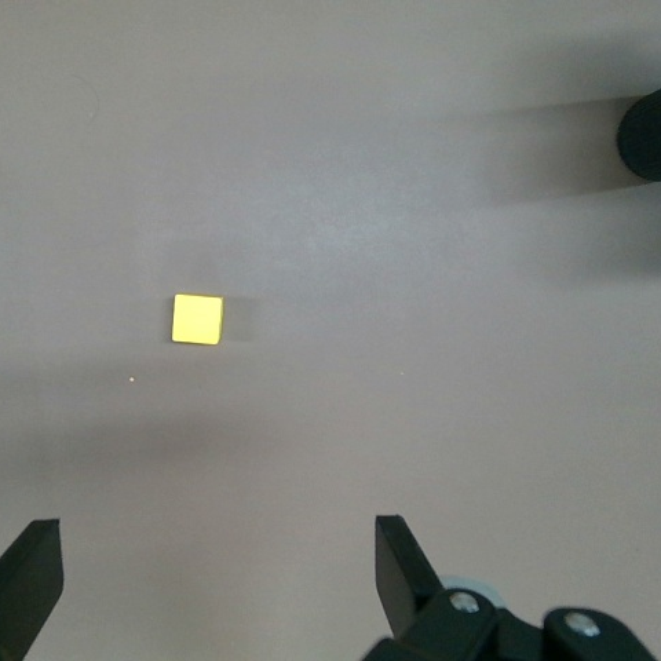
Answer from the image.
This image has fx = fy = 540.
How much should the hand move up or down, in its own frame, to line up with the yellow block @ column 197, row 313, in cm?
3.5 up

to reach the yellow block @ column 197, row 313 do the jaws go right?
Nope.

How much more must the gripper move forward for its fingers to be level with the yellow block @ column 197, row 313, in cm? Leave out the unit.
38.8

